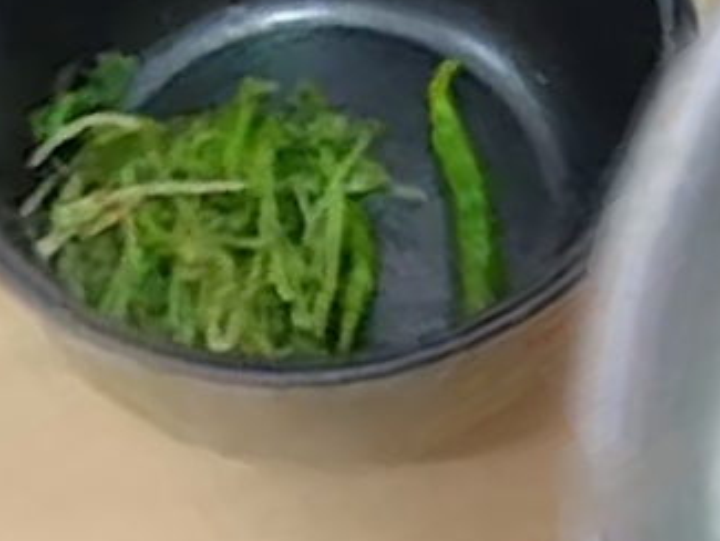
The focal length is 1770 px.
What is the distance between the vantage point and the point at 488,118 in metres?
0.672

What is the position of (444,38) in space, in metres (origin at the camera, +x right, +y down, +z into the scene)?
(0.031, -0.085, 0.649)

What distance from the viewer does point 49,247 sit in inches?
23.75

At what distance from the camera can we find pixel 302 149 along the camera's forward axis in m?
0.603

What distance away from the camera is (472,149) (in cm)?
64.1

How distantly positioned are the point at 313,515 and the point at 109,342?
0.343ft

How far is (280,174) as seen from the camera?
0.591 m

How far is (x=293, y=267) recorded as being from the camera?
1.888 feet

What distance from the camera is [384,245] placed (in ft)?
2.027

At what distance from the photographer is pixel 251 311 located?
0.561m

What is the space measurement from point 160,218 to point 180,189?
0.46 inches

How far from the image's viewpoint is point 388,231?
62.1 centimetres

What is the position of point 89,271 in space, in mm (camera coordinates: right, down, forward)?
(-92, 0, 605)

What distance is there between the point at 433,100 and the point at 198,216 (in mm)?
112

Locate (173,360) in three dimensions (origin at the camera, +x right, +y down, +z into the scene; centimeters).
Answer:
(-5.2, 2.5, 49.7)
